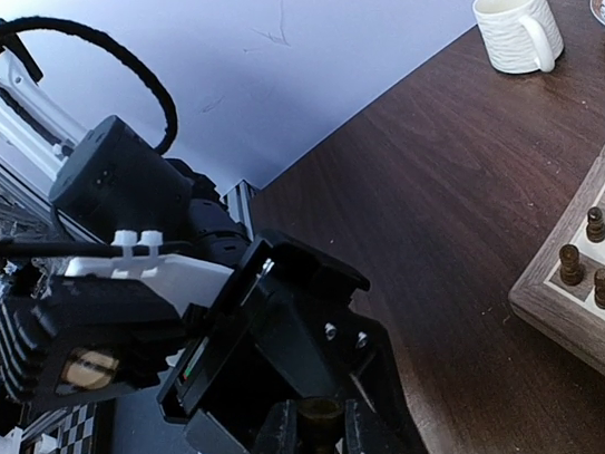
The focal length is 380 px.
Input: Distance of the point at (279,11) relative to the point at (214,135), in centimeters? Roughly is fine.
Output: 22 centimeters
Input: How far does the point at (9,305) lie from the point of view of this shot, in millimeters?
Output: 75 millimeters
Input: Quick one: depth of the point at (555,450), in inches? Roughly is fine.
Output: 7 inches
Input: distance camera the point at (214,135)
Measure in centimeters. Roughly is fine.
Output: 60 centimeters
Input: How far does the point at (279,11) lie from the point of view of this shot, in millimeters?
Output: 500 millimeters
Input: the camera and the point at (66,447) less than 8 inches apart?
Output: nope
